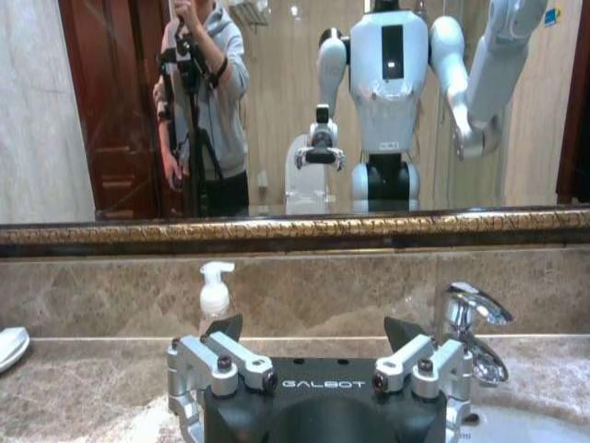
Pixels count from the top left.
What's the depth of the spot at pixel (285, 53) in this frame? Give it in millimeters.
2731 millimeters
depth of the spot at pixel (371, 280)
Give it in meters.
0.520 meters
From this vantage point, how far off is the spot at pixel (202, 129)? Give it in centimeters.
149.4 centimeters
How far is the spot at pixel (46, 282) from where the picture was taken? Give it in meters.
0.573 meters
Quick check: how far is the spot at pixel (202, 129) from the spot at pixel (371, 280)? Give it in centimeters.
122.8 centimeters
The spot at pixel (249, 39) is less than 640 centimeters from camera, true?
Yes
